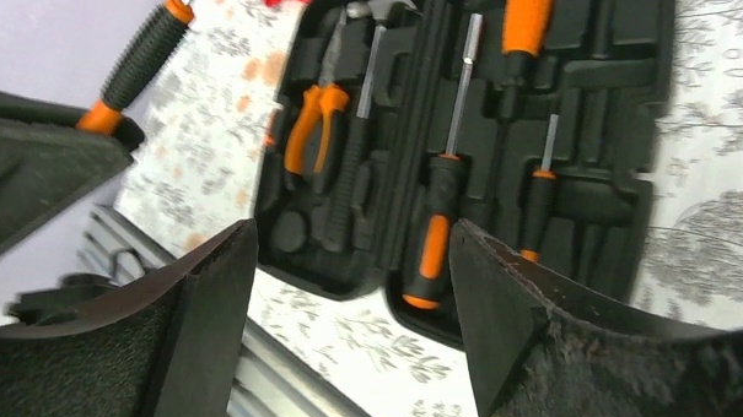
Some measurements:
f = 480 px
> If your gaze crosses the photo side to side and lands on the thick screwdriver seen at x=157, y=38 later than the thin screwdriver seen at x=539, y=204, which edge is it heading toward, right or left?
Left.
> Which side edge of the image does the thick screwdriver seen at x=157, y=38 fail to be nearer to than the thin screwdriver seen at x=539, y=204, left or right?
Right.
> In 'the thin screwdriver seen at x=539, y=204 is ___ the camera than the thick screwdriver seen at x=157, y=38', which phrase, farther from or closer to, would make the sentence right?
Farther from.
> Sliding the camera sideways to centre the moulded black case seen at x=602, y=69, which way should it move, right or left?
Right.
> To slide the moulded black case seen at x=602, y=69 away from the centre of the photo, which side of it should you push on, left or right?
Left.
